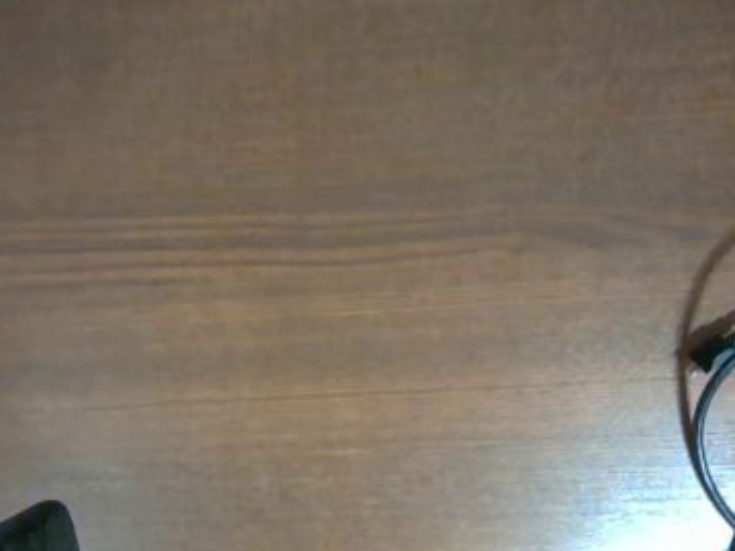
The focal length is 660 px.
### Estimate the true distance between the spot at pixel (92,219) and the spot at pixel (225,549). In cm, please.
19.9 cm

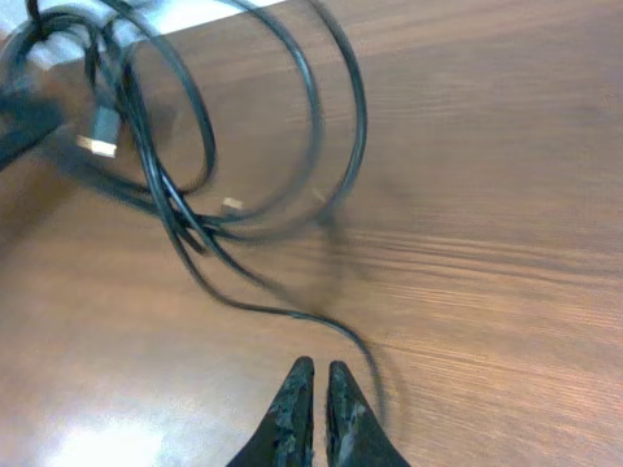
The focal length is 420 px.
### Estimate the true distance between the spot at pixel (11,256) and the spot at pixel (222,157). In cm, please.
43.8 cm

